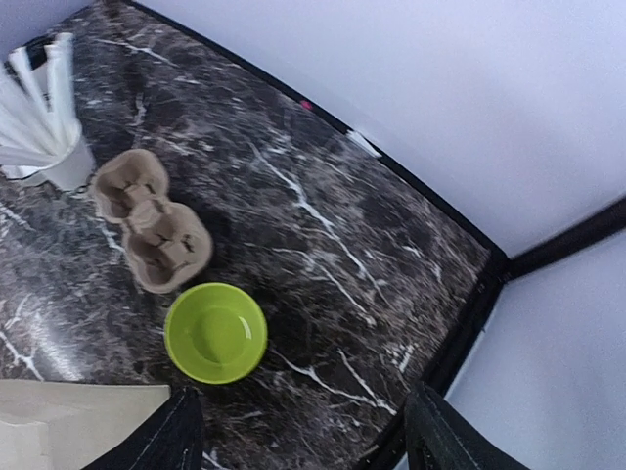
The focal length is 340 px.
### Of the spot at (157, 259) and the spot at (528, 61), which sits deeper in the scene?
spot at (157, 259)

### Of the spot at (245, 377) and the spot at (381, 262), which sits deeper in the scene?
spot at (381, 262)

### Of the spot at (485, 363) and the spot at (263, 441), which sits deeper in the scene?
spot at (485, 363)

### Distance of the spot at (477, 282) from the lens, in millimetres? Number only.
474

### how far between the spot at (528, 61) and the spot at (381, 262)
In millimetres, please. Number only.
325

### Using depth, how far is the spot at (245, 377) from the spot at (263, 441), in millimetres? Number only.
84

